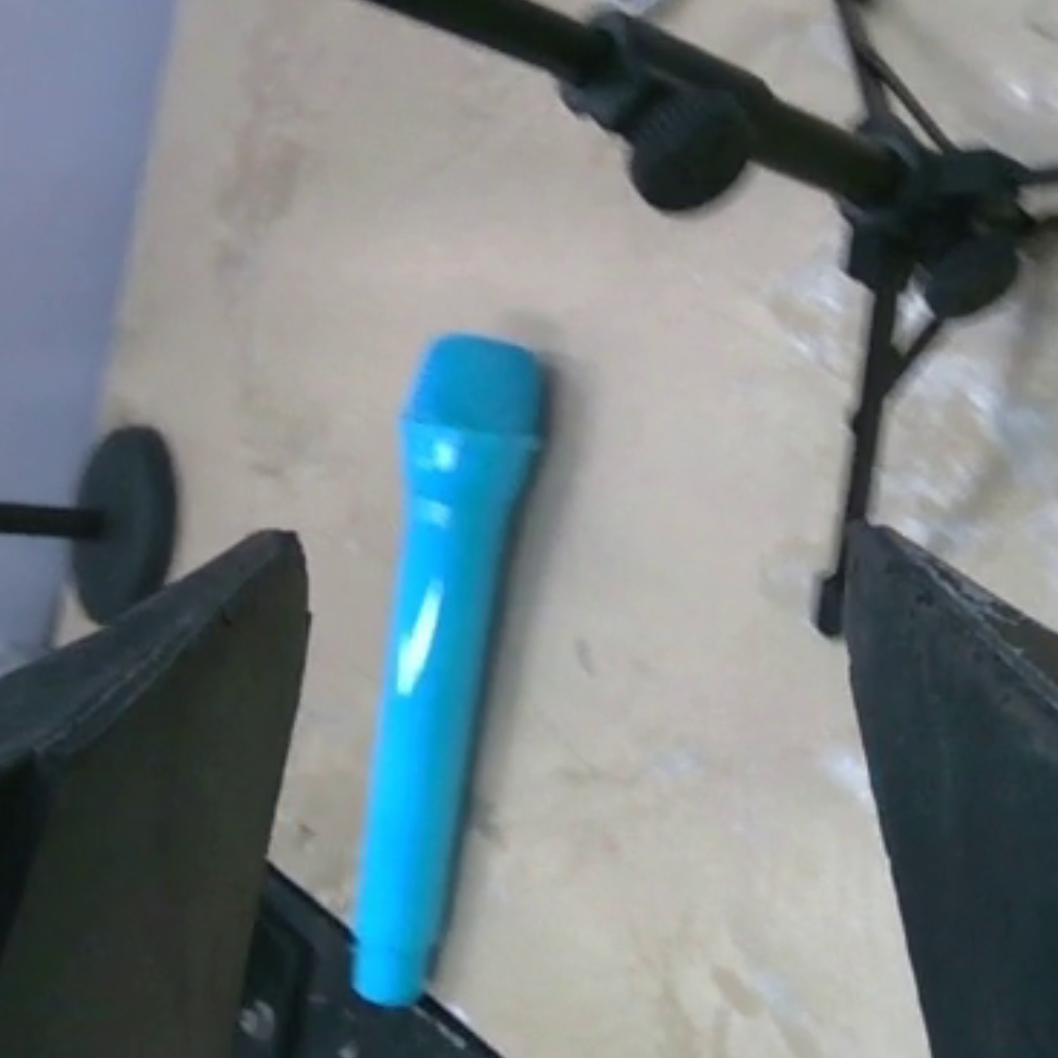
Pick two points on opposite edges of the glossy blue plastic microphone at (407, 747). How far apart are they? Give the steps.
True span ≈ 23.5 cm
Edges: (359, 991), (490, 338)
Span in pixels = √((490 − 359)² + (991 − 338)²) = 666 px
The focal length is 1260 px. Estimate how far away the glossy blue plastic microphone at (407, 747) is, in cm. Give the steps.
Distance = focal length × true span ÷ span in pixels = 1260 × 23.5 ÷ 666 = 44.5 cm
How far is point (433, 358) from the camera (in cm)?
43.1
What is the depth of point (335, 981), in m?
0.488
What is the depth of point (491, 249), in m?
0.485
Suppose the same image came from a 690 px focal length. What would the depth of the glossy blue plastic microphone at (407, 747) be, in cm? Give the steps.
Distance = focal length × true span ÷ span in pixels = 690 × 23.5 ÷ 666 = 24.3 cm
